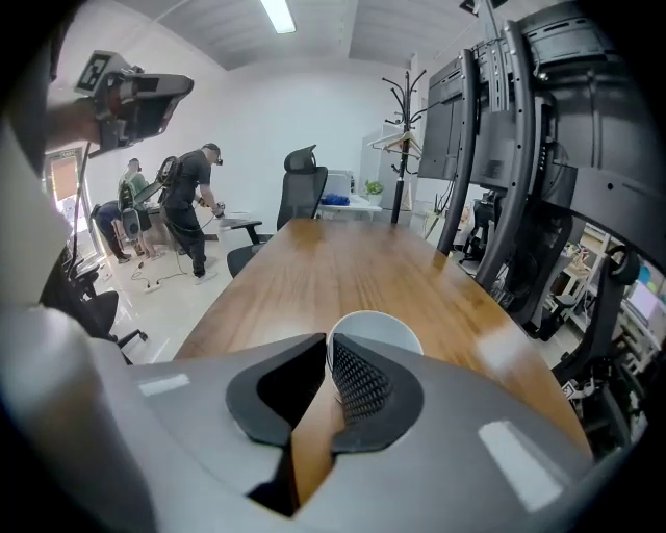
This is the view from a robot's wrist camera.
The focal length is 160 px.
- What is the depth value of pixel <229, 147>, in cm? Use a full sentence.
- The range from the camera to pixel <229, 147> is 163 centimetres.
- Depth reading at pixel <331, 180>, in cm? Use a full sentence.
- The estimated depth of pixel <331, 180> from the camera is 111 centimetres.
- Who's closer to the camera, pixel <225, 279> or pixel <347, 144>? Use a full sentence.
- The nearer to the camera, of pixel <225, 279> and pixel <347, 144>, is pixel <225, 279>.
- Estimate depth: pixel <240, 203>. (in cm) Use a full sentence.
- In camera coordinates, pixel <240, 203> has a depth of 200 centimetres.
- What distance is pixel <201, 269> from the camera at, in cm? Use a full sentence.
- Relative to the camera, pixel <201, 269> sits at a depth of 139 centimetres.
- Tell me the distance from the viewpoint to pixel <440, 354>. (in cm) Use a full sentence.
- The camera is separated from pixel <440, 354> by 17 centimetres.
